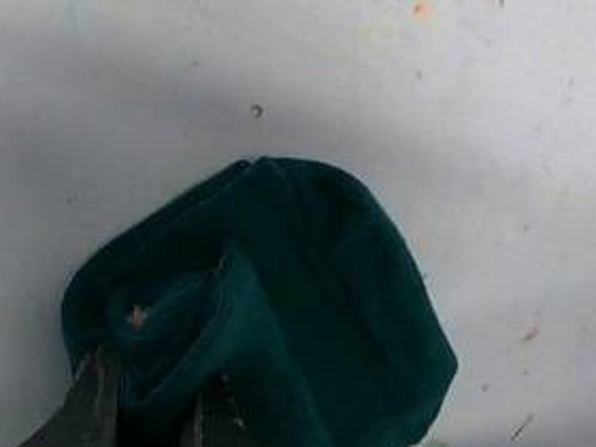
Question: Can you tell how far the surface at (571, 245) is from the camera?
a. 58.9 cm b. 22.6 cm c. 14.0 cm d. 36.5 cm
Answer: b

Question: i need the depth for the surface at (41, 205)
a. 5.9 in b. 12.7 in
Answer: a

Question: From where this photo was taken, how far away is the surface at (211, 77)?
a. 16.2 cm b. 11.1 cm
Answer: a

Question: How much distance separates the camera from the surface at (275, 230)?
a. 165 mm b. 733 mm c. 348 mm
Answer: a

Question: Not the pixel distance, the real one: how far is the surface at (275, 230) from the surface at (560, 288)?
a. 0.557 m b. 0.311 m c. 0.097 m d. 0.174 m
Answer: c

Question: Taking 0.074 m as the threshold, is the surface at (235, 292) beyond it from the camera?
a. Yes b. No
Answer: a

